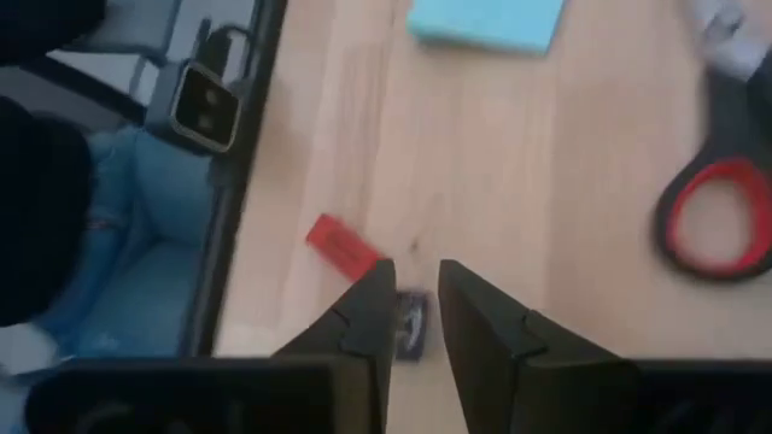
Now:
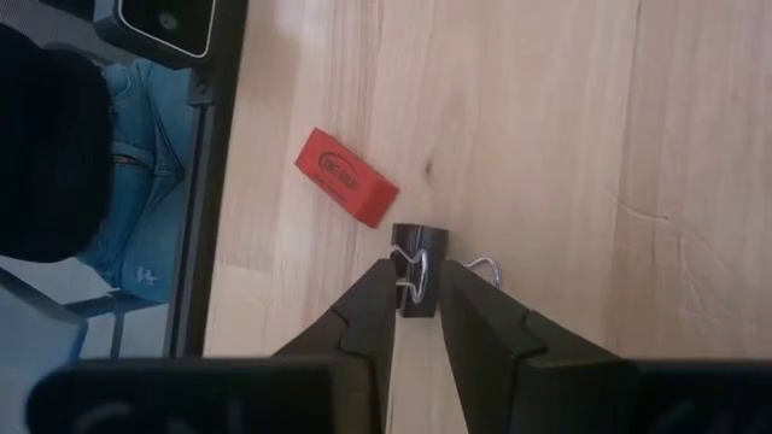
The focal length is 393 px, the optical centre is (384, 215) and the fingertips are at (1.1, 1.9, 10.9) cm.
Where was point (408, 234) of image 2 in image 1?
[401, 301]
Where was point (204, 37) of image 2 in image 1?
[229, 136]
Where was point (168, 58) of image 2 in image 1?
[199, 149]
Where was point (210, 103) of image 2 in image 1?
[228, 185]
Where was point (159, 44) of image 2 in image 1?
[198, 139]
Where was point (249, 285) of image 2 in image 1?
[255, 338]
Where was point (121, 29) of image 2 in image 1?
[170, 128]
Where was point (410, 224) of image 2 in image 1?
[402, 292]
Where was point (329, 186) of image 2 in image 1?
[334, 258]
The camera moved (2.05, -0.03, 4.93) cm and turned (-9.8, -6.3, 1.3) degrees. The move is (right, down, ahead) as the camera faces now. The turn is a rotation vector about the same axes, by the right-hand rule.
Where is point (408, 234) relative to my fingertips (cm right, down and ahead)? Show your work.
Same point in image 1: (401, 301)
Lens distortion: small
Without the rotation = (401, 301) rotated by (9.8, 6.3, -1.3) degrees = (445, 232)
Shift in x = 445 - 408 = 37 px
Pixels from centre = 445 - 384 = 61 px
Depth = (focal length * move right - pixels from centre * move ahead) / shift = (393 * 2.05 - 61 * 4.93) / 37 = (805.65 - 300.73) / 37 = 504.92 / 37 = 13.6 cm
Right of the camera = (x - centre x) * depth / focal length = (408 - 384) * 13.6 / 393 = 0.8 cm
Down from the camera = (y - centre y) * depth / focal length = (234 - 215) * 13.6 / 393 = 0.7 cm
Offset = (right, down, depth) - fingertips = (0.8, 0.7, 13.6) - (1.1, 1.9, 10.9) = (-0.3, -1.2, 2.7) cm
Is that point where the fingertips would close? no
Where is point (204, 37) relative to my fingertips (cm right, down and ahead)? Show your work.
Same point in image 1: (229, 136)
Lens distortion: small
Without the rotation = (229, 136) rotated by (9.8, 6.3, -1.3) degrees = (268, 70)
Shift in x = 268 - 204 = 64 px
Pixels from centre = 268 - 384 = -116 px
Depth = (focal length * move right - pixels from centre * move ahead) / shift = (393 * 2.05 - (-116) * 4.93) / 64 = (805.65 - (-571.88)) / 64 = 1377.53 / 64 = 21.5 cm
Right of the camera = (x - centre x) * depth / focal length = (204 - 384) * 21.5 / 393 = -9.8 cm
Down from the camera = (y - centre y) * depth / focal length = (37 - 215) * 21.5 / 393 = -9.7 cm
Offset = (right, down, depth) - fingertips = (-9.8, -9.7, 21.5) - (1.1, 1.9, 10.9) = (-10.9, -11.6, 10.6) cm
Is that point where the fingertips would close? no
